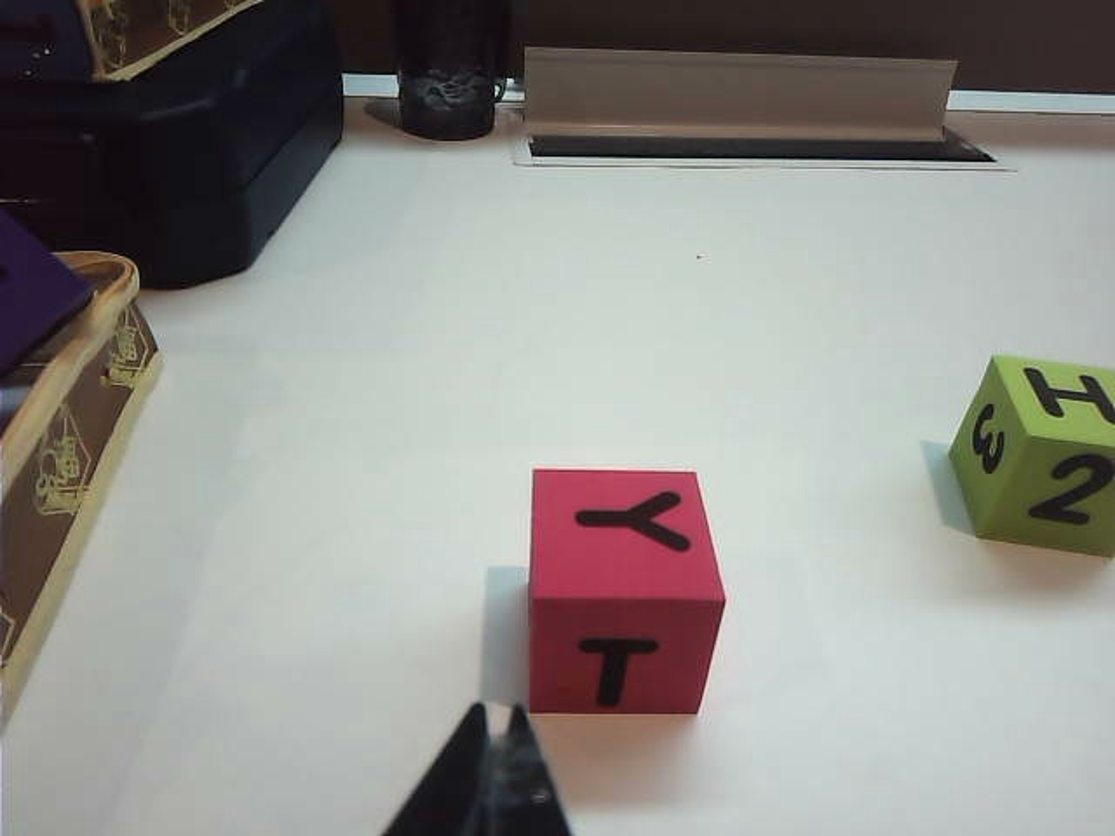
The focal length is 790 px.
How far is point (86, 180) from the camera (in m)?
0.369
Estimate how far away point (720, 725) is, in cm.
23.0
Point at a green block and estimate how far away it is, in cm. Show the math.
Position in the image: (1032, 453)
Edges: (1027, 541), (1049, 363)
Size in pixels = √((1049 − 1027)² + (541 − 363)²) = 179 px
True size ≈ 6.7 cm
Depth = focal length × true size ÷ size in pixels = 790 × 6.7 ÷ 179 = 29.6 cm
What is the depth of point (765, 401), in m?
0.360
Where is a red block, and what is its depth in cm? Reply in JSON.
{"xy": [624, 575], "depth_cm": 20.5}
